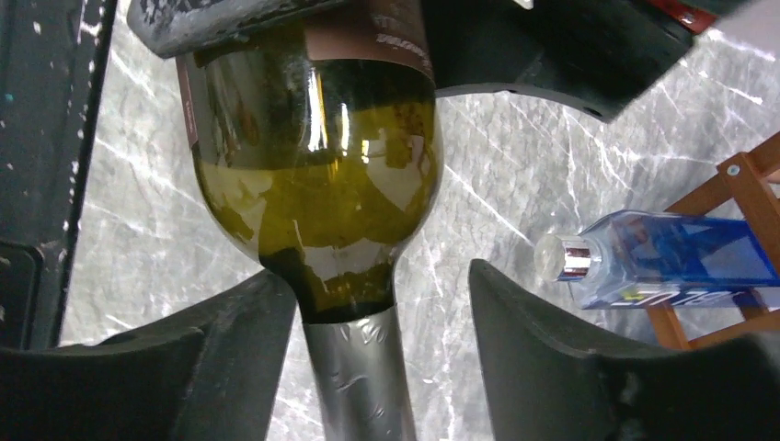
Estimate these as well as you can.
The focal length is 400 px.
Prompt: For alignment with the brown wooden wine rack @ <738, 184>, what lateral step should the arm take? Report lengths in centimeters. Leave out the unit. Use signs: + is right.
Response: 25

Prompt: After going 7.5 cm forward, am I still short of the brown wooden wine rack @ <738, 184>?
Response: yes

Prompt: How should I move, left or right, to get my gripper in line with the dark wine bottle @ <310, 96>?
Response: left

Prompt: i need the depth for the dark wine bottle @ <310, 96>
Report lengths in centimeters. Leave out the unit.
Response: 9

